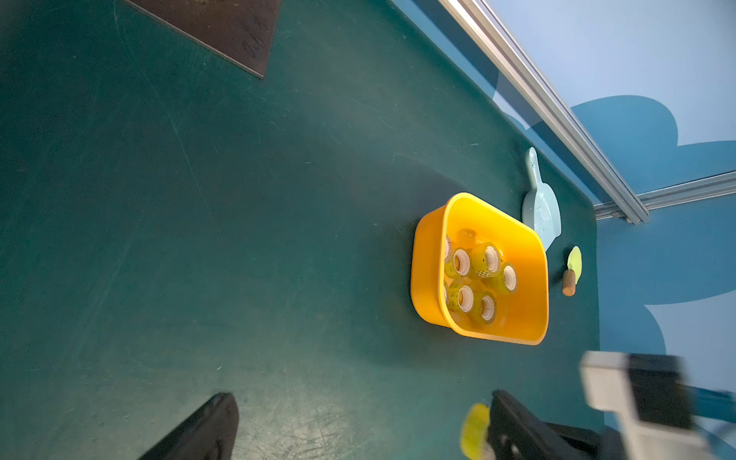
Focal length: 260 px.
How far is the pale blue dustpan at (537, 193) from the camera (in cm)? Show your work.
Actual span ≈ 19.5 cm
Endpoints: (530, 148), (546, 249)
Span in the image = √((546 - 530)² + (249 - 148)²) = 102 px
Depth = focal length × actual span / span in the image = 260 × 19.5 / 102 = 49.7 cm
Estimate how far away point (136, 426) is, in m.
0.19
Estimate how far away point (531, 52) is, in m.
0.43
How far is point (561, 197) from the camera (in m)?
0.62
